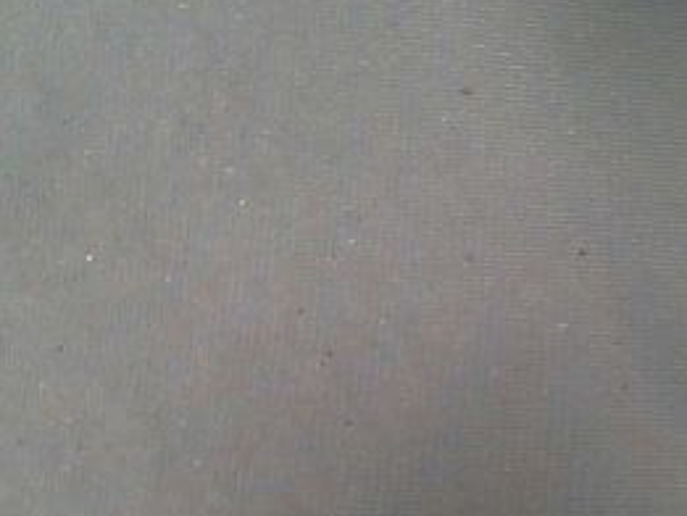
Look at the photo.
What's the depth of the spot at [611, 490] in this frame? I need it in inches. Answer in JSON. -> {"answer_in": 7.6}
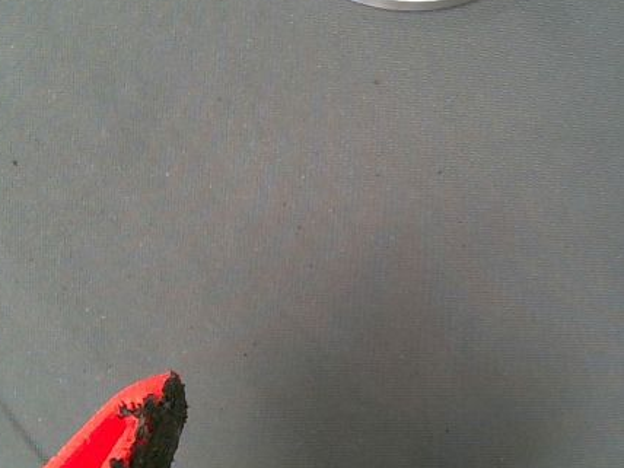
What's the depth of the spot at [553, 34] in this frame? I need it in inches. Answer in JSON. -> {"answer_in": 8.1}
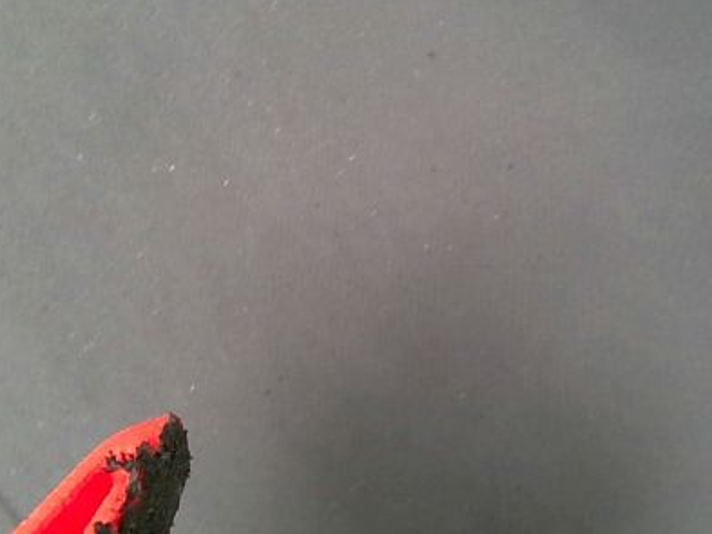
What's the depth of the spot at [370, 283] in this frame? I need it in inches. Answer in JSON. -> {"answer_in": 7.8}
